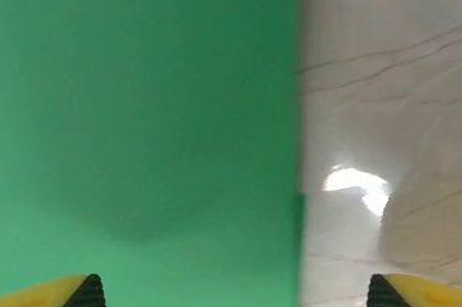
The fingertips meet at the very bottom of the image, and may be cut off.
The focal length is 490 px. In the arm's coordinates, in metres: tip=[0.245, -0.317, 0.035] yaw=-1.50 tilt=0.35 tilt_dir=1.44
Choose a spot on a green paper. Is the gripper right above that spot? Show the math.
Green paper: at (113, 64)
Spot straight below the gripper: (263, 241)
Offset right in the picture ≈ -0.033 m
Offset up in the picture ≈ 0.037 m
Picture right, in the arm's axes = (cos(yaw), sin(yaw)) = (cos(-1.50), sin(-1.50)) = (0.071, -0.997)
Picture up, in the arm's axes = (-sin(yaw), cos(yaw)) = (0.997, 0.071)
Move = offset right × picture right + offset up × picture up = -0.033 × (0.071, -0.997) + 0.037 × (0.997, 0.071) = (0.035, 0.036) m
Target = tip + move = (0.245, -0.317) + (0.035, 0.036) = (0.280, -0.281) m
Distance to move = √(0.035² + 0.036²) = 0.050 m
Lined up (within 0.02 m)? 0.050 ≥ 0.02, so no
